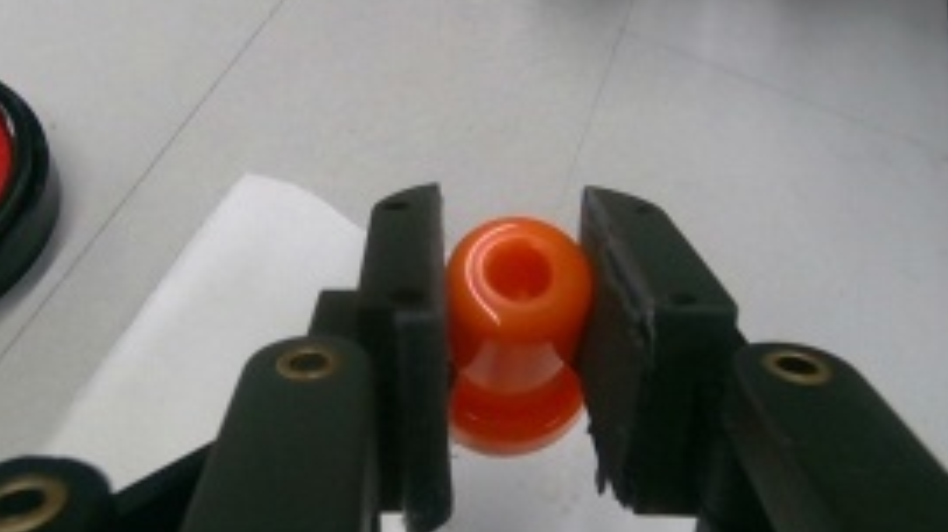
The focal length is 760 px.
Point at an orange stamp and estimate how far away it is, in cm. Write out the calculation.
Position in the image: (515, 334)
Opposite edges: (521, 218), (521, 453)
Size in the image = 453 − 218 = 235 px
Physical size ≈ 3.2 cm
Distance = focal length × physical size ÷ size in the image = 760 × 3.2 ÷ 235 = 10.3 cm
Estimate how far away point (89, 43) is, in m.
0.191
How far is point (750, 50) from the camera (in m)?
0.236
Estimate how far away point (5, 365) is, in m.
0.145
